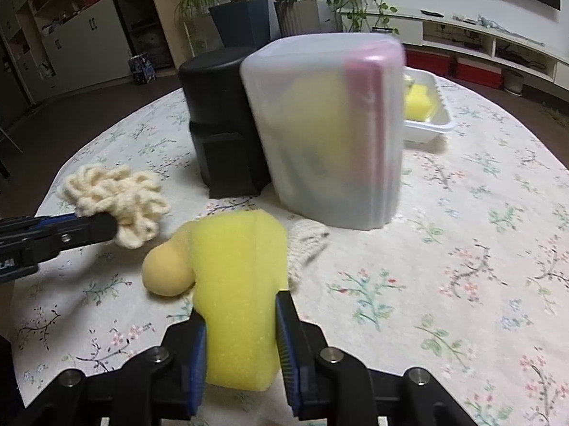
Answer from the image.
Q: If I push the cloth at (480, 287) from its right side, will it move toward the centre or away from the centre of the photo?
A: toward the centre
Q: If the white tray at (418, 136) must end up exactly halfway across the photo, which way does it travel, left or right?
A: left
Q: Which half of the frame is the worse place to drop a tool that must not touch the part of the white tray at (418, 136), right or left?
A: right
